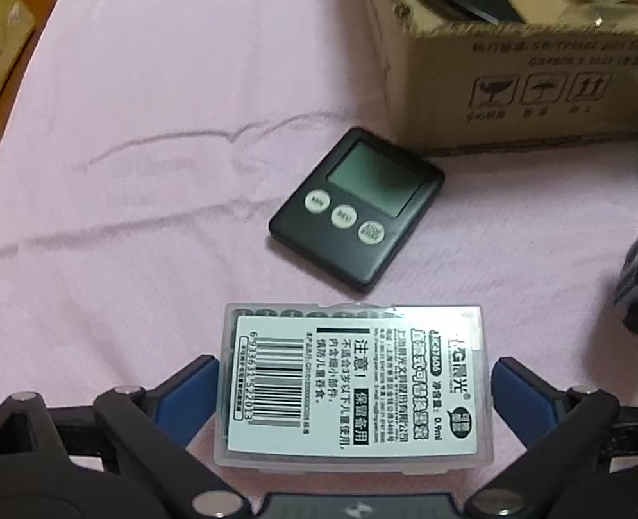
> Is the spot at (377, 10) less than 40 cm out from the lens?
yes
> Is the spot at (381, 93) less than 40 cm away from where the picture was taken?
yes
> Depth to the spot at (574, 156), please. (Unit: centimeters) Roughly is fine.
22 cm
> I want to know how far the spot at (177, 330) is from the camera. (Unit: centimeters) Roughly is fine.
20 cm
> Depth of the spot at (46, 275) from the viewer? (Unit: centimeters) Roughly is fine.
21 cm
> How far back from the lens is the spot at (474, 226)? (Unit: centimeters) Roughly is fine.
21 cm
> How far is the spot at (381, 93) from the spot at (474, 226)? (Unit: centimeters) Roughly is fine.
9 cm
